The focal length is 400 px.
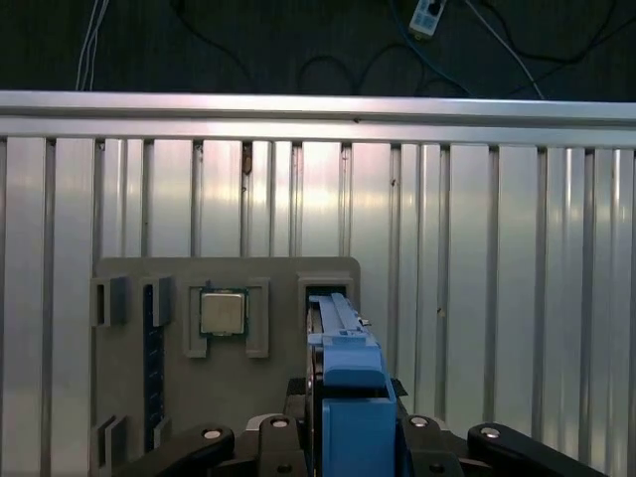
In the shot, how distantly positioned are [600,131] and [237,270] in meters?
0.314

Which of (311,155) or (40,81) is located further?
(40,81)

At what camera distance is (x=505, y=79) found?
1.157 meters

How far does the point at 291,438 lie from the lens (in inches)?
3.99

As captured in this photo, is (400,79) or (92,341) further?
(400,79)

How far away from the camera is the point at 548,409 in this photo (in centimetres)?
31.6

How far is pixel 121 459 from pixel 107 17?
1294 millimetres

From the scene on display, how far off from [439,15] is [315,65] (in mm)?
388

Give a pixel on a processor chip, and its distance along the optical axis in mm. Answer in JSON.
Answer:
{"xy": [223, 312], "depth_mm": 295}

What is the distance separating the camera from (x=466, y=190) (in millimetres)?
318

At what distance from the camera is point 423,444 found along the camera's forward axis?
0.099 metres

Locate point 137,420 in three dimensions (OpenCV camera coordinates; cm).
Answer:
(-14.1, 13.9, 30.7)

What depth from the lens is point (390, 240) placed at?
318 millimetres

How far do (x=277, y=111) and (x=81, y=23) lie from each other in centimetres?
121.2

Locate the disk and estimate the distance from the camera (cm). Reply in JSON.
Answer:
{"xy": [347, 397], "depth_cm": 11.5}

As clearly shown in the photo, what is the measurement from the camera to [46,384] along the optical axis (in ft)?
1.033

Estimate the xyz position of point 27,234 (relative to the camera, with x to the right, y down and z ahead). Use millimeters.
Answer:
(-234, -8, 315)

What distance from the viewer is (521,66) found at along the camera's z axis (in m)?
1.158
